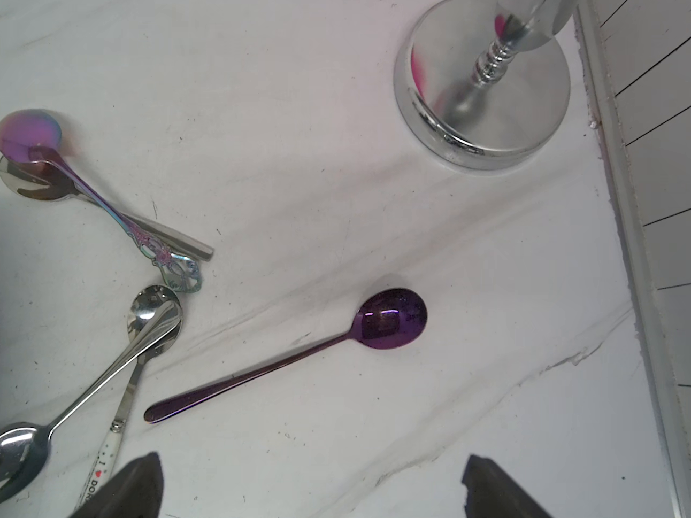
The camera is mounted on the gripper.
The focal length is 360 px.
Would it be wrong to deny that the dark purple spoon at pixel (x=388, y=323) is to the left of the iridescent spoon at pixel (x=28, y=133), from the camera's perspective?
No.
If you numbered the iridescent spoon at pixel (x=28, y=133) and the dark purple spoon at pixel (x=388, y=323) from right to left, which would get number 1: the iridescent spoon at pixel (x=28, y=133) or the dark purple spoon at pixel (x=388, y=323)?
The dark purple spoon.
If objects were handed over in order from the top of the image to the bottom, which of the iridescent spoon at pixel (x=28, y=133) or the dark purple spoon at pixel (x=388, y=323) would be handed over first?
The iridescent spoon.
